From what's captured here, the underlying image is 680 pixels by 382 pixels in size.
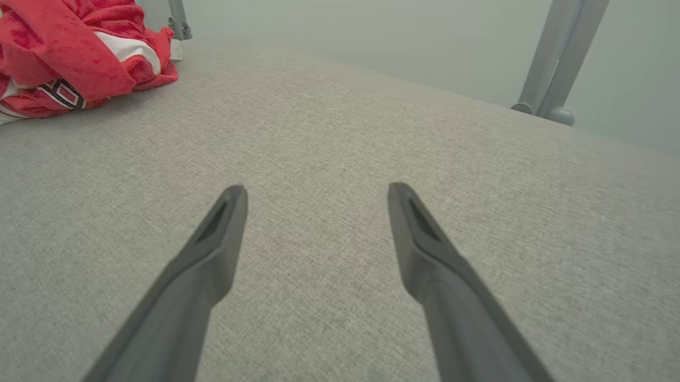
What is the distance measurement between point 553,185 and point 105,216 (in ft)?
1.022

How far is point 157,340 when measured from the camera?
64mm

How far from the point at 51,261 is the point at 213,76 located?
0.867 feet

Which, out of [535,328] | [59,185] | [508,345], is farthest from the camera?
[59,185]

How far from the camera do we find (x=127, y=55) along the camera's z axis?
0.329 metres

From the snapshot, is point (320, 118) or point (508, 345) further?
point (320, 118)

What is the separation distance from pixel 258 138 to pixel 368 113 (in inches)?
4.22

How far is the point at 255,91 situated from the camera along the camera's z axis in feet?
1.221

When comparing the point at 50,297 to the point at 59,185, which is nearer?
the point at 50,297

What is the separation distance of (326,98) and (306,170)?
0.401 feet

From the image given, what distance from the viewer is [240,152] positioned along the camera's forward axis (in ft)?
0.937

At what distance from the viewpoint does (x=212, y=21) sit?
0.963 meters

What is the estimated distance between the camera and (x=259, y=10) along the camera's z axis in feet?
2.785

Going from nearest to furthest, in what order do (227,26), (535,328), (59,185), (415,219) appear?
(415,219), (535,328), (59,185), (227,26)

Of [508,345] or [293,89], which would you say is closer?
[508,345]

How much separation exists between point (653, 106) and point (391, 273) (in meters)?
0.586

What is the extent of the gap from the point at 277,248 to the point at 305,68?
0.293 meters

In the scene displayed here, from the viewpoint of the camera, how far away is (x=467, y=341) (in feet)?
0.223

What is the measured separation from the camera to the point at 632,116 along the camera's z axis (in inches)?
22.66

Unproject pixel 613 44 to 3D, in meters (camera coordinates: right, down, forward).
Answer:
(0.400, -0.215, 0.536)

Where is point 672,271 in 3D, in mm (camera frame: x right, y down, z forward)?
(181, 43, 209)

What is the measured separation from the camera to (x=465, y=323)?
0.231 ft

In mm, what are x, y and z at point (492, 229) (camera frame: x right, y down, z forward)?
(91, 23, 225)
